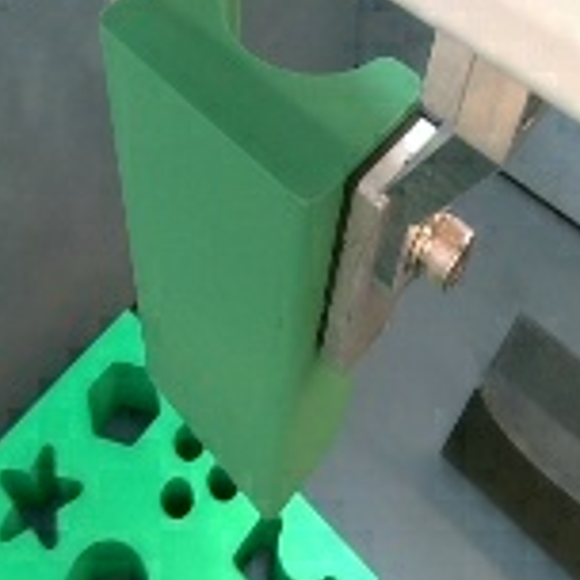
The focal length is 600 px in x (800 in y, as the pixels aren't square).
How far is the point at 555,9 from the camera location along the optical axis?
0.071m

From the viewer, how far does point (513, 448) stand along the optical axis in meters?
0.416

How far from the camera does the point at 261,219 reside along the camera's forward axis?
118mm

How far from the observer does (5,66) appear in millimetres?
408

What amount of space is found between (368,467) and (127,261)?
230mm

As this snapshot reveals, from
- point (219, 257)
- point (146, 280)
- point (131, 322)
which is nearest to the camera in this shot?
point (219, 257)

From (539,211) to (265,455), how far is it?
51.2 cm

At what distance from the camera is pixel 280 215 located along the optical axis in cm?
11.4

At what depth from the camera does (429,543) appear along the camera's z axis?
43.2 centimetres

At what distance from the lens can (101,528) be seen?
0.355 metres

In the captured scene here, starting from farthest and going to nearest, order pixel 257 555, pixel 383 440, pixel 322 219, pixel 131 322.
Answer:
pixel 383 440
pixel 131 322
pixel 257 555
pixel 322 219

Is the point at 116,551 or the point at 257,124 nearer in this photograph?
the point at 257,124

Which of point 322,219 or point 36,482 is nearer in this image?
point 322,219

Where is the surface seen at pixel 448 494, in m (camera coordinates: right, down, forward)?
(0.116, 0.114, 0.453)

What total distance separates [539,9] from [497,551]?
0.417 meters

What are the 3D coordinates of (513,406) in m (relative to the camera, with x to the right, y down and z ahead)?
(0.173, 0.069, 0.490)

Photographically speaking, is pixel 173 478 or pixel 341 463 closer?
pixel 173 478

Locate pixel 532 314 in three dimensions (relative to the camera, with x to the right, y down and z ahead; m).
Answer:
(0.207, 0.017, 0.546)

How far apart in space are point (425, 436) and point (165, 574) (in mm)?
223

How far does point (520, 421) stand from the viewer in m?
0.484

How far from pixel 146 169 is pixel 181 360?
0.051 meters

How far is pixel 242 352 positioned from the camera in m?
0.148

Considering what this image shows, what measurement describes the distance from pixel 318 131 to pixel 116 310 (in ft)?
1.320
